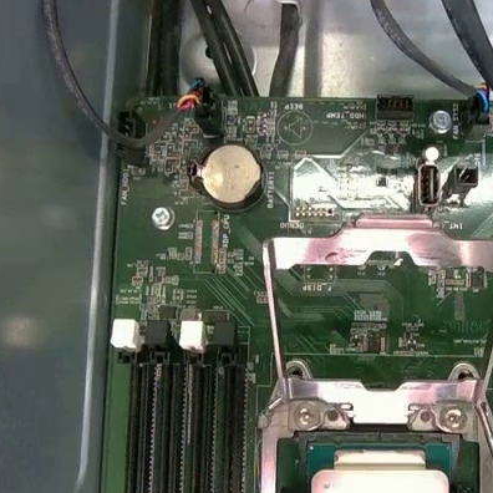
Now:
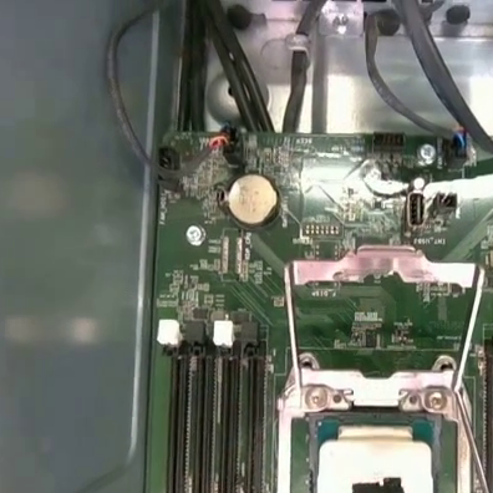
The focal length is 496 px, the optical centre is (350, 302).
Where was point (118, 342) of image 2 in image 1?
[62, 347]
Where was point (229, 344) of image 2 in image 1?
[200, 348]
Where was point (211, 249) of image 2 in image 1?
[181, 235]
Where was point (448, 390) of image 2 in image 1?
[469, 404]
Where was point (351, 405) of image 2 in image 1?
[350, 423]
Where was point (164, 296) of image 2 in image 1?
[125, 292]
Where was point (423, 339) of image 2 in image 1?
[437, 343]
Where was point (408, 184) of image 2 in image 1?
[419, 158]
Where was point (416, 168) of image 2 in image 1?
[427, 139]
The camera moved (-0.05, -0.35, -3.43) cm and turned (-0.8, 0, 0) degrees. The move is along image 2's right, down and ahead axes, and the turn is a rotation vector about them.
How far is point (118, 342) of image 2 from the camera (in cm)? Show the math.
Same point in image 1: (62, 347)
Lens distortion: small
Without the rotation = (62, 347) rotated by (0.8, 0, 0) degrees = (62, 340)
Parallax in x = 62 − 118 = -56 px
Pixels from centre = 62 − 350 = -288 px
Depth = (focal length × move right − pixels from centre × move ahead) / parallax = (496 × (-0.05) − (-288) × (-3.43)) / (-56) = (-24.8 − 987.84) / (-56) = -1012.64 / (-56) = 18.1 cm
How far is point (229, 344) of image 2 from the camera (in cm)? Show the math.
Same point in image 1: (200, 348)
Lens distortion: small
Without the rotation = (200, 348) rotated by (0.8, 0, 0) degrees = (200, 341)
Parallax in x = 200 − 229 = -29 px
Pixels from centre = 200 − 350 = -150 px
Depth = (focal length × move right − pixels from centre × move ahead) / parallax = (496 × (-0.05) − (-150) × (-3.43)) / (-29) = (-24.8 − 514.5) / (-29) = -539.3 / (-29) = 18.6 cm
